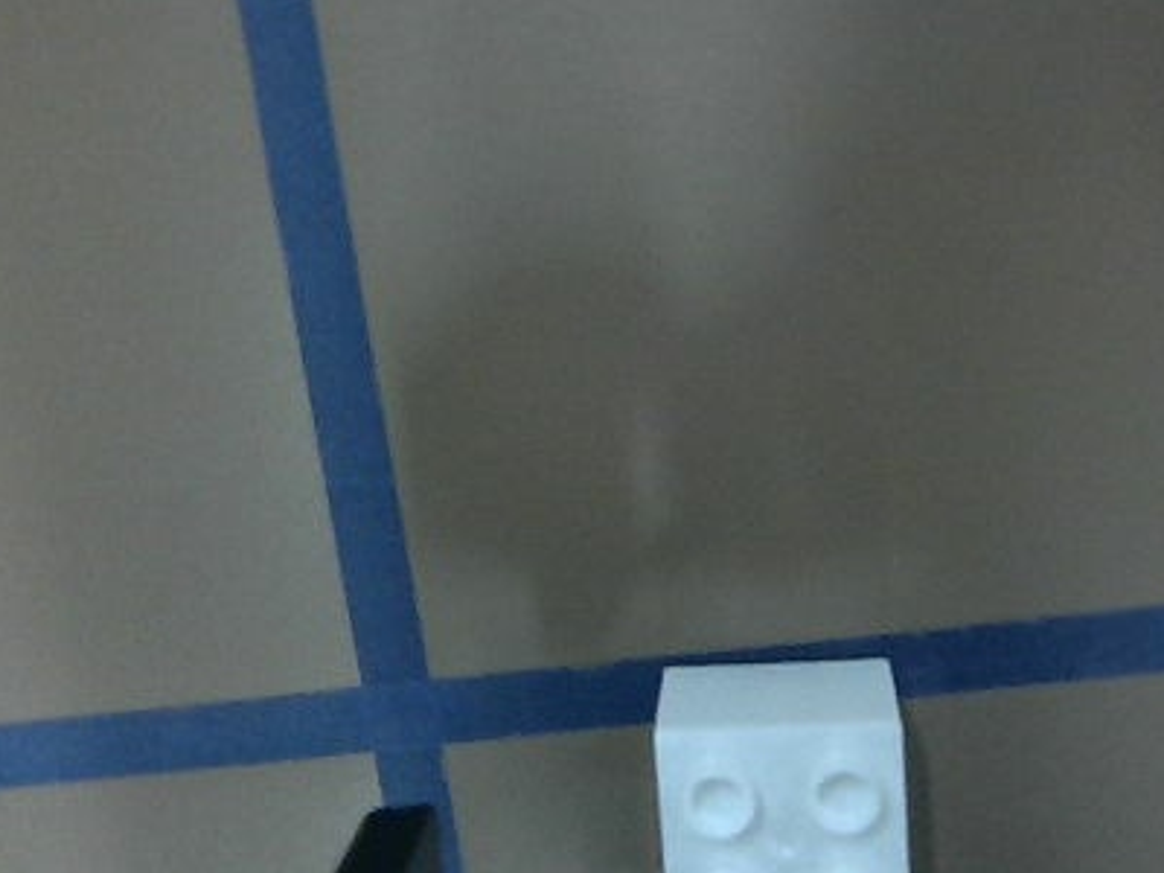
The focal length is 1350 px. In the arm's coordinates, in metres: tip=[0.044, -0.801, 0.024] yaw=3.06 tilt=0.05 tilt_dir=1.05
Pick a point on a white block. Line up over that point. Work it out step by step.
White block: at (778, 760)
Going straight down, the gripper lands at: (839, 792)
Error right in the image ~ -0.008 m
Error up in the image ~ 0.004 m
Image right, in the arm's axes = (cos(yaw), sin(yaw)) = (cos(3.06), sin(3.06)) = (-0.997, 0.082)
Image up, in the arm's axes = (-sin(yaw), cos(yaw)) = (-0.082, -0.997)
Move = error right * image right + error up * image up = -0.008 * (-0.997, 0.082) + 0.004 * (-0.082, -0.997) = (0.008, -0.005) m
Goal = tip + move = (0.044, -0.801) + (0.008, -0.005) = (0.052, -0.806) m
Distance to move = sqrt(0.008**2 + (-0.005)**2) = 0.009 m
Lined up already (within 0.02 m)? 0.009 < 0.02, so yes
